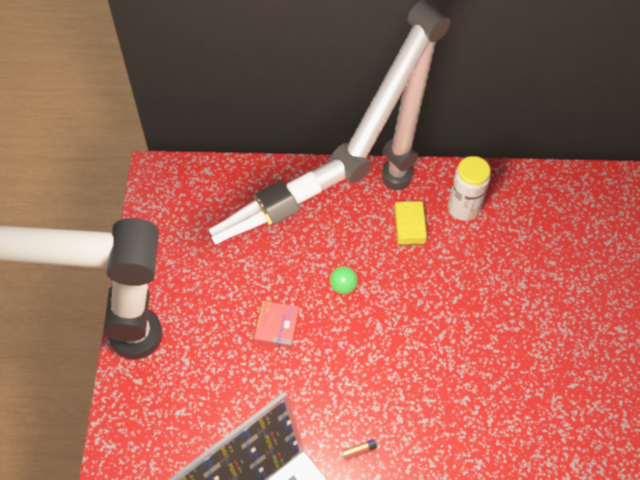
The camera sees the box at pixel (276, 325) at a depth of 1.7 m.
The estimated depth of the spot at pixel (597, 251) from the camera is 1.9 m.
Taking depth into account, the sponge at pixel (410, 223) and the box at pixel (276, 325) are 0.4 m apart.
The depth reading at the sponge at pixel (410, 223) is 1.9 m.
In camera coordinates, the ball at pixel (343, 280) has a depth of 1.8 m.
